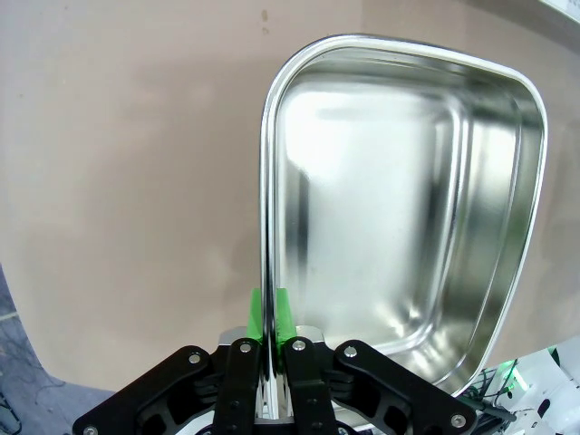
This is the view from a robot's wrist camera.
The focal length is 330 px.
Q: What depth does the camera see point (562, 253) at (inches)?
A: 13.7
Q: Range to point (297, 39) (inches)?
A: 9.6
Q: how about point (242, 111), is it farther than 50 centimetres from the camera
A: No.
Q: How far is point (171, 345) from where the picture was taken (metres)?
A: 0.345
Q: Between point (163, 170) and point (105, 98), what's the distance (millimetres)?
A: 87
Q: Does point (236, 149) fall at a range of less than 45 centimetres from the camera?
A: Yes.
